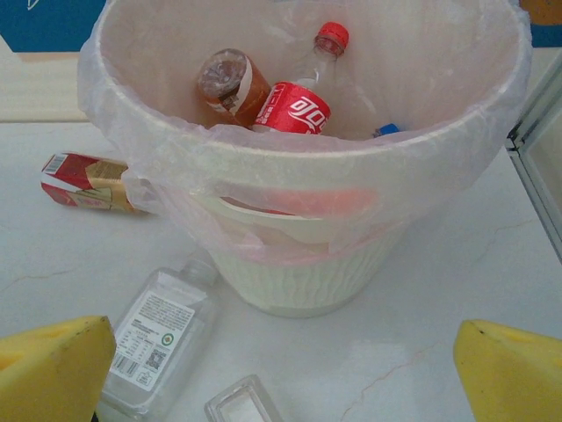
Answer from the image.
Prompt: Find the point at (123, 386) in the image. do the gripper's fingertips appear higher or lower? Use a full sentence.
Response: In the image, the gripper's fingertips appear higher than the point at (123, 386).

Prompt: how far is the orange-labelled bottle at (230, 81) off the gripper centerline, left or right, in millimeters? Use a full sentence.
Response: The TCP must translate sideways to align with the orange-labelled bottle at (230, 81), by 49mm left.

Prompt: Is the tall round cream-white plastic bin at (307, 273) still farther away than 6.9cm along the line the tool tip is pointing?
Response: Yes.

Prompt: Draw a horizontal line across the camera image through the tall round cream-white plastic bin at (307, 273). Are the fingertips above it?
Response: No.

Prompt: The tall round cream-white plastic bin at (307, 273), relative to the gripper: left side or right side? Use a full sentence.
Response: The lateral correction needed for the tall round cream-white plastic bin at (307, 273) is to the right.

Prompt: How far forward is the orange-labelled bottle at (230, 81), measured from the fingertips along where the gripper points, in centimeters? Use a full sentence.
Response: Along where the gripper points, the separation between its tips and the orange-labelled bottle at (230, 81) is 26.7cm.

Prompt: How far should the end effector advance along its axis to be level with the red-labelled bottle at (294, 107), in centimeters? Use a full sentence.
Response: Depth-wise, along the approach, the red-labelled bottle at (294, 107) lies in front of the fingers by 24.1cm.

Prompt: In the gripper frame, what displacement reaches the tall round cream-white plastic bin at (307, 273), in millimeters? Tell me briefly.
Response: Move the gripper 20mm right, 97mm down and 156mm forward.

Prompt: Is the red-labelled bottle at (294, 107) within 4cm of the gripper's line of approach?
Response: Yes.

